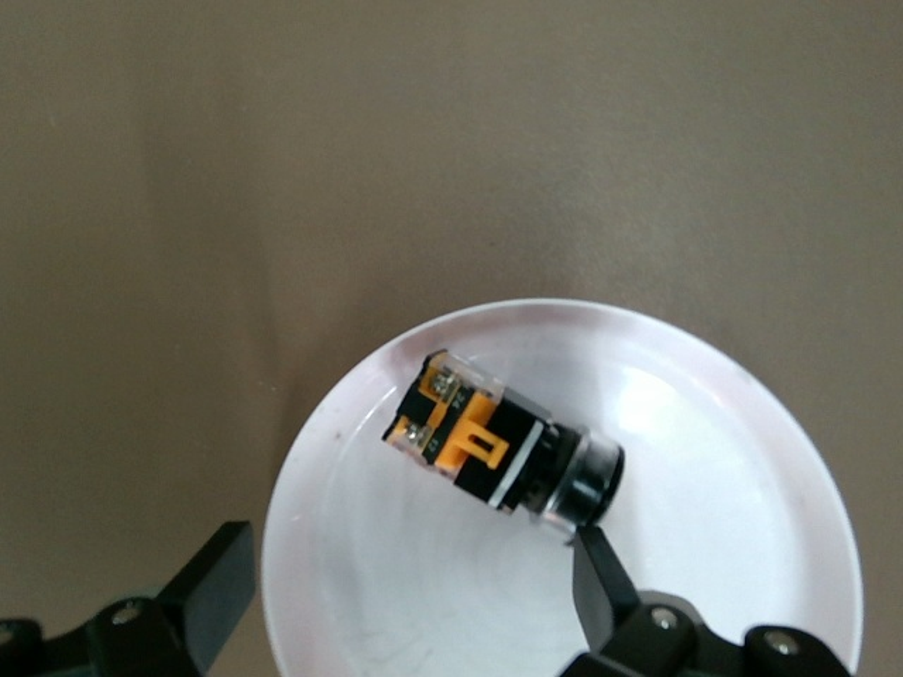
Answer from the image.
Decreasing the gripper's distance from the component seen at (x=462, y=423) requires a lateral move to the right.
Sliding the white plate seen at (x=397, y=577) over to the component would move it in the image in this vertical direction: up.
